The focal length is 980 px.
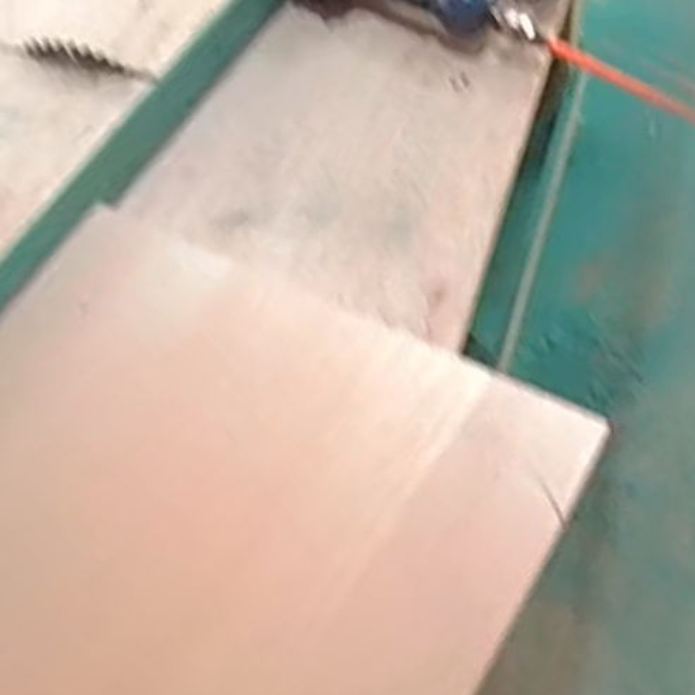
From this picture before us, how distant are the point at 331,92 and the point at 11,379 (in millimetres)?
385

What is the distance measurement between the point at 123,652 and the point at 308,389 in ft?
0.742

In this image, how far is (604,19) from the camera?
1.865 metres

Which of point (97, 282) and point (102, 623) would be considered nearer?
point (102, 623)

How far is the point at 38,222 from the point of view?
0.886 meters

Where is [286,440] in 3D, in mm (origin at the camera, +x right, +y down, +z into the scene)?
(-42, 71, 749)

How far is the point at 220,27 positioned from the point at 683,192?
101.0cm

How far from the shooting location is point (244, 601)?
71.9cm

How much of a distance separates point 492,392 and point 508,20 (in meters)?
0.375

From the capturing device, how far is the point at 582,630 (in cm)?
142.0

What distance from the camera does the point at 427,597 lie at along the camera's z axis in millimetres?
688

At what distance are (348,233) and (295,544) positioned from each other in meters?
0.273

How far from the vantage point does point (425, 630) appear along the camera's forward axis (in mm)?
679

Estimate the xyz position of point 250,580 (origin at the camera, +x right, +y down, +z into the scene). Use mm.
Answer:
(-67, 169, 723)

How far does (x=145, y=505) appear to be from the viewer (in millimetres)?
743

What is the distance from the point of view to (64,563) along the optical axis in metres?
0.729

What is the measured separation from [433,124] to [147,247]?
27.0 cm

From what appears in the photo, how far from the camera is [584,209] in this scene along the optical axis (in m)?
1.655

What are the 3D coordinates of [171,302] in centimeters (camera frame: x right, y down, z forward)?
(-13.2, -3.4, 80.9)
